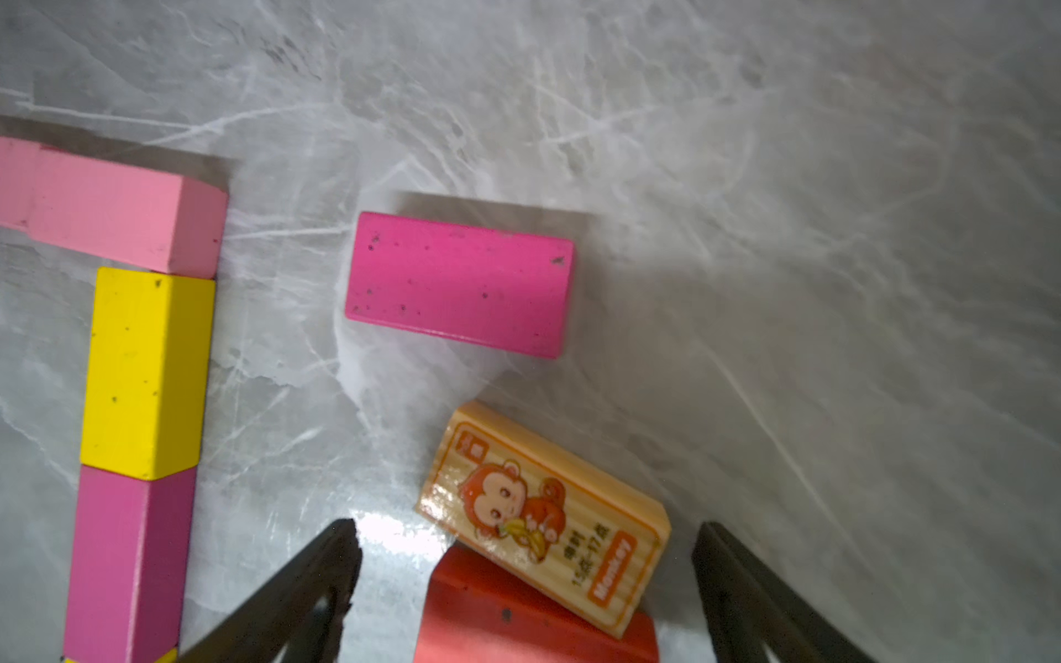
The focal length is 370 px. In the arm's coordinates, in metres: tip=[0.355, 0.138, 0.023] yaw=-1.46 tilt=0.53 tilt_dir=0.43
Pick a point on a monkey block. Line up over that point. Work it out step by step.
Monkey block: pixel (545, 516)
Going straight down, the gripper lands at: (529, 541)
Gap right in the image ≈ 0.004 m
Gap up in the image ≈ 0.007 m
Image right, in the arm's axes = (cos(yaw), sin(yaw)) = (cos(-1.46), sin(-1.46)) = (0.111, -0.994)
Image up, in the arm's axes = (-sin(yaw), cos(yaw)) = (0.994, 0.111)
Move = gap right × image right + gap up × image up = 0.004 × (0.111, -0.994) + 0.007 × (0.994, 0.111) = (0.007, -0.003) m
Target = tip + move = (0.355, 0.138) + (0.007, -0.003) = (0.362, 0.135) m
Length of the move = √(0.007² + (-0.003)²) = 0.008 m
Lined up before the move (within 0.02 m)? 0.008 < 0.02, so yes
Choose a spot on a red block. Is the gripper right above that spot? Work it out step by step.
Red block: pixel (488, 609)
Going straight down, the gripper lands at: (529, 541)
Gap right in the image ≈ -0.012 m
Gap up in the image ≈ -0.018 m
Image right, in the arm's axes = (cos(yaw), sin(yaw)) = (cos(-1.46), sin(-1.46)) = (0.111, -0.994)
Image up, in the arm's axes = (-sin(yaw), cos(yaw)) = (0.994, 0.111)
Move = gap right × image right + gap up × image up = -0.012 × (0.111, -0.994) + (-0.018) × (0.994, 0.111) = (-0.019, 0.010) m
Target = tip + move = (0.355, 0.138) + (-0.019, 0.010) = (0.336, 0.148) m
Length of the move = √((-0.019)² + 0.010²) = 0.021 m
Lined up (within 0.02 m)? 0.021 ≥ 0.02, so no
